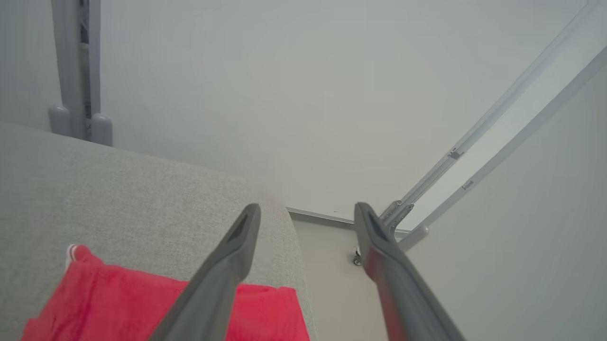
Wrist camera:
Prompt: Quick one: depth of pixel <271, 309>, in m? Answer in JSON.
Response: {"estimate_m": 0.219}

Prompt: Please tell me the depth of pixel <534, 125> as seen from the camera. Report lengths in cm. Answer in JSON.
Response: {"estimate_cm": 58.7}

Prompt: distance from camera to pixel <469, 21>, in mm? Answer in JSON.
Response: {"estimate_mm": 522}

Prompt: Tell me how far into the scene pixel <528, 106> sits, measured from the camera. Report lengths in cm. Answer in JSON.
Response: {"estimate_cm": 65.6}

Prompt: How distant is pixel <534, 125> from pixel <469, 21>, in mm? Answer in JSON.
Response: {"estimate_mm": 321}

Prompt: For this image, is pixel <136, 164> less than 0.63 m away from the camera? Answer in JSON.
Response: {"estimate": true}

